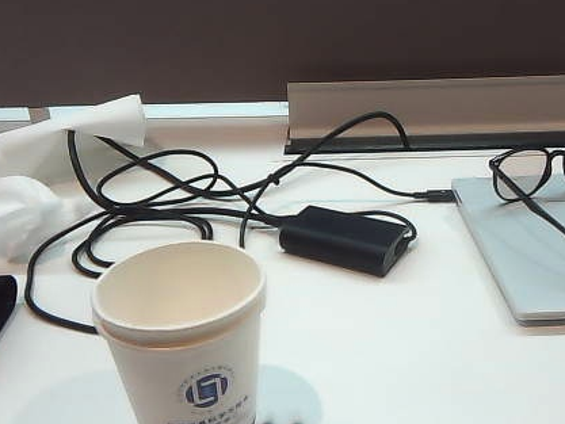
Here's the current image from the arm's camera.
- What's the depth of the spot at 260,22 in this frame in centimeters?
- 72.8cm.
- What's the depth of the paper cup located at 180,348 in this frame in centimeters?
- 25.4cm.
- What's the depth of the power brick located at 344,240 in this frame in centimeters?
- 45.4cm.
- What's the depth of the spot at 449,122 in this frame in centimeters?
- 72.7cm.
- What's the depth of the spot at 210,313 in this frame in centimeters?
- 31.3cm.
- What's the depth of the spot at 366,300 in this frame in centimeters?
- 42.0cm.
